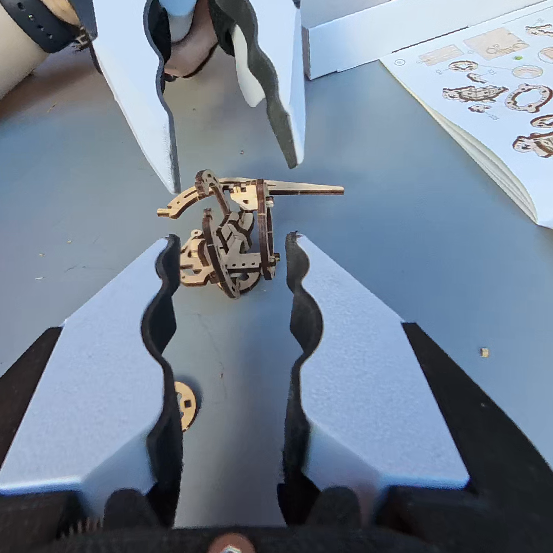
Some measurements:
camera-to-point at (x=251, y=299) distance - 0.190m
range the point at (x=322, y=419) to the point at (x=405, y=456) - 0.014m
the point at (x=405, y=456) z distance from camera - 0.069m
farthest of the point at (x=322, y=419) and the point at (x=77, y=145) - The point at (x=77, y=145)
